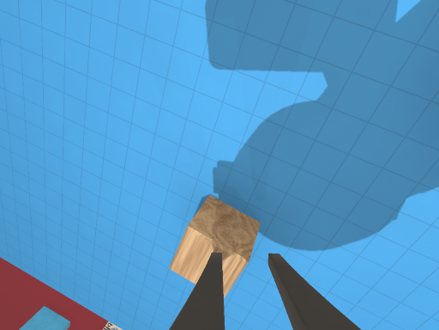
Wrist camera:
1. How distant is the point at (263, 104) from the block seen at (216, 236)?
8.1 cm.
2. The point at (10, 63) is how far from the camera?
19.7 cm.
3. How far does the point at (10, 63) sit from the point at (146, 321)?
26.5 cm.
